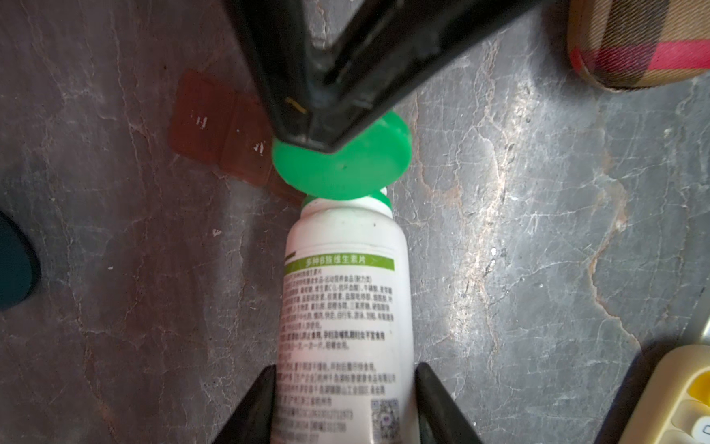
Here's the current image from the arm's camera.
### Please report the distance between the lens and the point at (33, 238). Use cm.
The camera is separated from the point at (33, 238) by 18 cm.

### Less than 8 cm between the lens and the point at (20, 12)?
No.

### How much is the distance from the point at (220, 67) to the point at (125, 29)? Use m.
The point at (125, 29) lies at a distance from the point at (220, 67) of about 0.06 m.

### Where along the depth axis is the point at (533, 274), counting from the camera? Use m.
The point at (533, 274) is at a depth of 0.16 m.

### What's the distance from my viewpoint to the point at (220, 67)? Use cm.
Relative to the camera, the point at (220, 67) sits at a depth of 15 cm.

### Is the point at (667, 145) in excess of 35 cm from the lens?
No.

